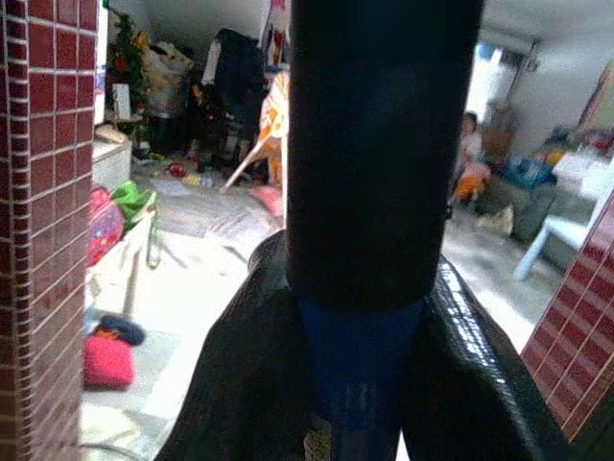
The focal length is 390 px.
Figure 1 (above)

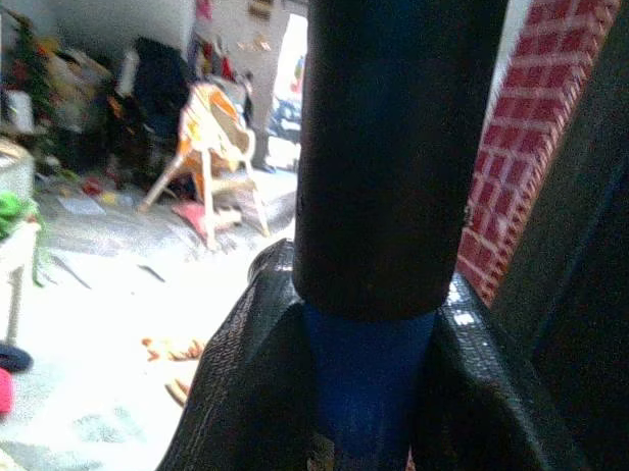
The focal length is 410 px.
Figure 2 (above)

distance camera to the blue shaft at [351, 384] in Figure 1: 2.5 in
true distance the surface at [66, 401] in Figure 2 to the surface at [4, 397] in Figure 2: 5.4 in
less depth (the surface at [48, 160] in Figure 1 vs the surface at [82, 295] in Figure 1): The surface at [48, 160] in Figure 1
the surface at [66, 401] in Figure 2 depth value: 42.6 in
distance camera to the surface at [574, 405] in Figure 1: 25.8 in
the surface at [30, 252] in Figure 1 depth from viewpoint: 19.0 in
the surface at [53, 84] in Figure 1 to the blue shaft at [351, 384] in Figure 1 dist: 20.9 in
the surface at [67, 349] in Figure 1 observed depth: 25.9 in
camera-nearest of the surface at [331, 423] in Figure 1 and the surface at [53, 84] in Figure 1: The surface at [331, 423] in Figure 1
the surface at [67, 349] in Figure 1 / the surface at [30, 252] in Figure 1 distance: 10.0 in
